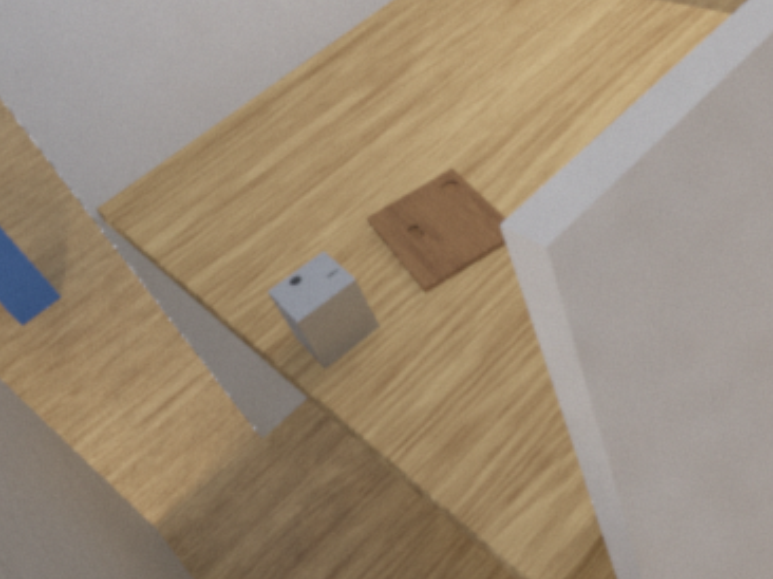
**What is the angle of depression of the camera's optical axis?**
about 42 degrees

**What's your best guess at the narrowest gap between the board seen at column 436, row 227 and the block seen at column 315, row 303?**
about 6.3 cm

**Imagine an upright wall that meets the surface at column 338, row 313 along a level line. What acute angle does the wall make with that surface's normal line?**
about 90 degrees

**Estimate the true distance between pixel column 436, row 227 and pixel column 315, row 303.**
about 20.3 cm

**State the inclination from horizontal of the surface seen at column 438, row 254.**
about 0 degrees

